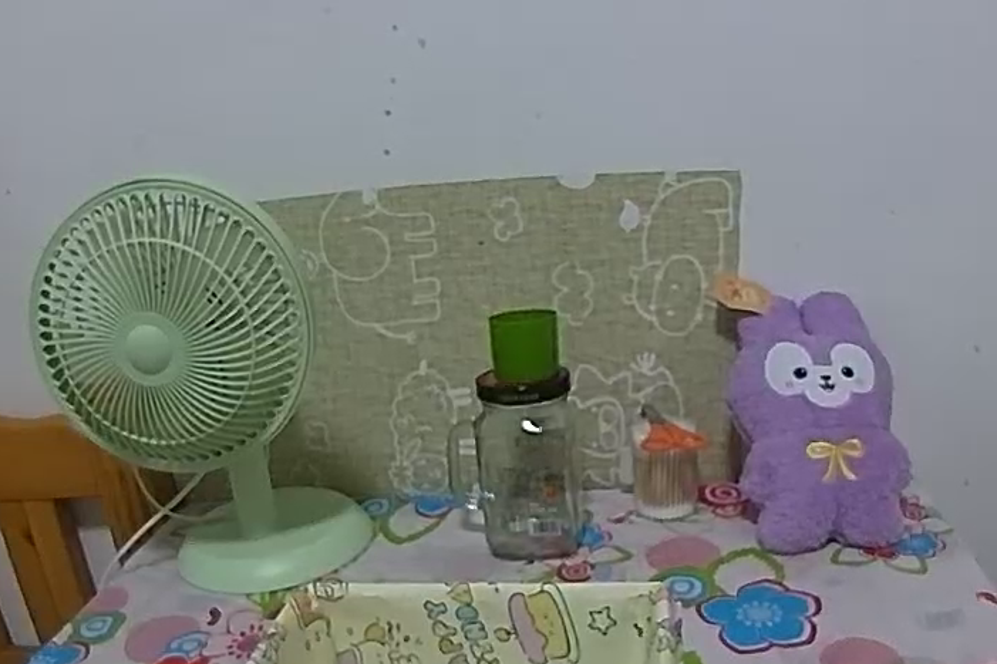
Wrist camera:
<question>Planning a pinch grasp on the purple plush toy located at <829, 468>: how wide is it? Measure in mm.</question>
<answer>~120 mm</answer>
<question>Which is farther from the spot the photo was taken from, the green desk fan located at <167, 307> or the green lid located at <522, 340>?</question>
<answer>The green lid</answer>
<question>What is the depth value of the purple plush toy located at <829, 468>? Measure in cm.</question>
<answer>~65.7 cm</answer>
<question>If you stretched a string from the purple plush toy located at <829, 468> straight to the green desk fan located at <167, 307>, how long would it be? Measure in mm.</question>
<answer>~493 mm</answer>
